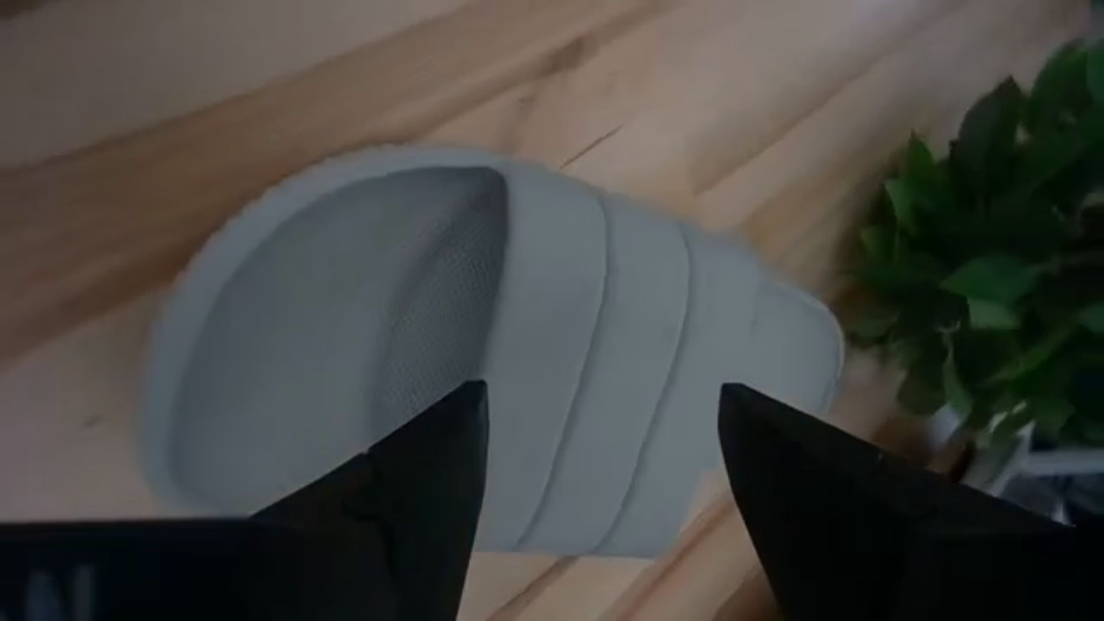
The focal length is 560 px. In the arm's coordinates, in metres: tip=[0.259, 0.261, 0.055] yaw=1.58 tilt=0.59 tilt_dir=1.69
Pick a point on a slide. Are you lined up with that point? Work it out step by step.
Slide: at (502, 328)
Where the gripper would land: (566, 389)
Error right in the picture: about -0.013 m
Error up in the picture: about 0.014 m
Picture right, in the arm's axes = (cos(yaw), sin(yaw)) = (cos(1.58), sin(1.58)) = (-0.009, 1.000)
Picture up, in the arm's axes = (-sin(yaw), cos(yaw)) = (-1.000, -0.009)
Move = error right * picture right + error up * picture up = -0.013 * (-0.009, 1.000) + 0.014 * (-1.000, -0.009) = (-0.014, -0.013) m
Goal = tip + move = (0.259, 0.261) + (-0.014, -0.013) = (0.245, 0.248) m
Length of the move = sqrt((-0.014)^2 + (-0.013)^2) = 0.019 m
Lined up (within 0.02 m)? 0.019 < 0.02, so yes
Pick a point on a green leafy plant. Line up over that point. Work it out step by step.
Green leafy plant: at (992, 259)
Where the gripper would land: (566, 389)
Error right in the picture: about 0.210 m
Error up in the picture: about 0.007 m
Picture right, in the arm's axes = (cos(yaw), sin(yaw)) = (cos(1.58), sin(1.58)) = (-0.009, 1.000)
Picture up, in the arm's axes = (-sin(yaw), cos(yaw)) = (-1.000, -0.009)
Move = error right * picture right + error up * picture up = 0.210 * (-0.009, 1.000) + 0.007 * (-1.000, -0.009) = (-0.009, 0.210) m
Goal = tip + move = (0.259, 0.261) + (-0.009, 0.210) = (0.250, 0.471) m
Length of the move = sqrt((-0.009)^2 + 0.210^2) = 0.210 m
Lined up to begin with (within 0.02 m)? 0.210 >= 0.02, so no
